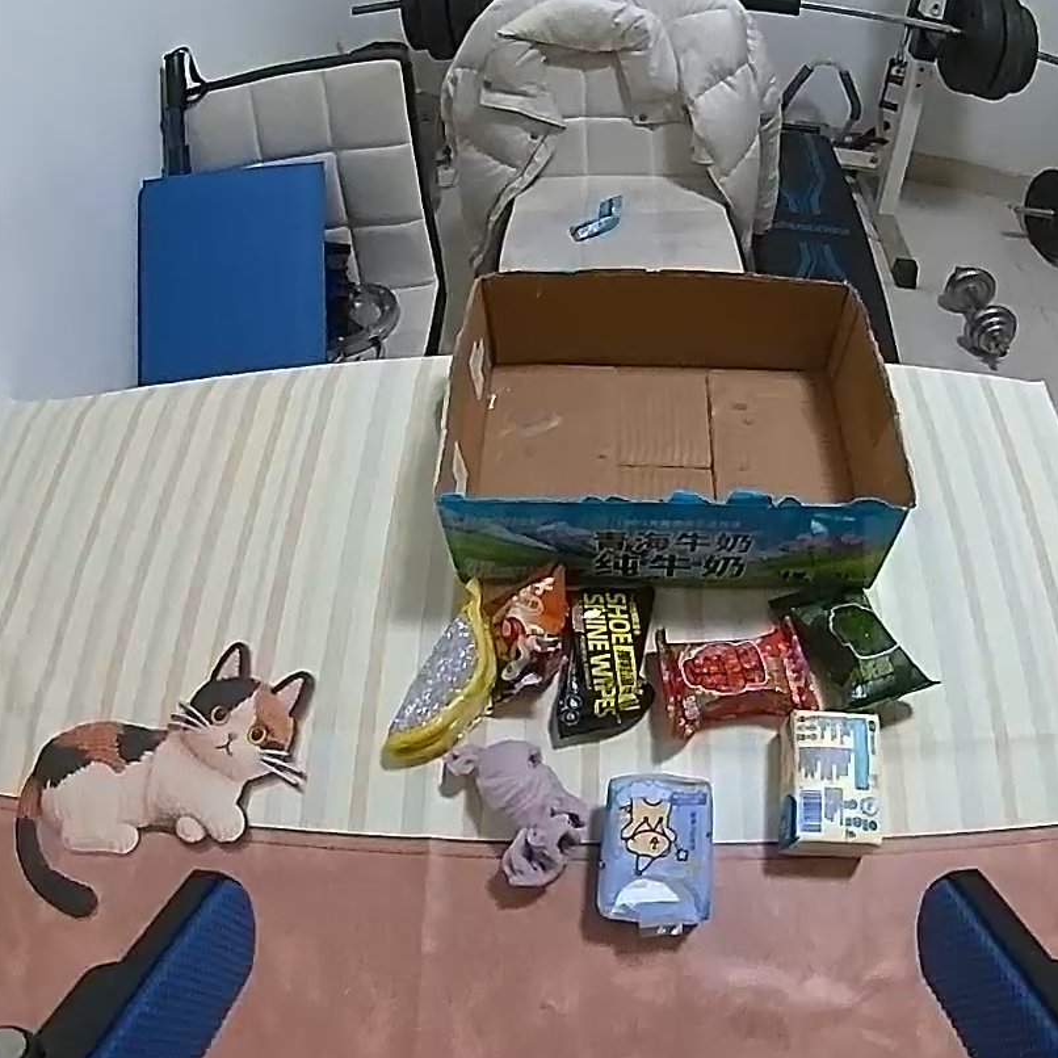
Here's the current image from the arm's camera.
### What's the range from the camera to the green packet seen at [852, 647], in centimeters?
56.6 cm

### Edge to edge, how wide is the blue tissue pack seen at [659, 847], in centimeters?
7.6 cm

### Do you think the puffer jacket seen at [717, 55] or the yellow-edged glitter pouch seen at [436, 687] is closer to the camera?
the yellow-edged glitter pouch

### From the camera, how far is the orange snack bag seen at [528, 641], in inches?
22.1 in

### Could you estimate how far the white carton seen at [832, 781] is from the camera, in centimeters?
51.9 cm

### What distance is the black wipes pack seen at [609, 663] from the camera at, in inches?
22.8 in

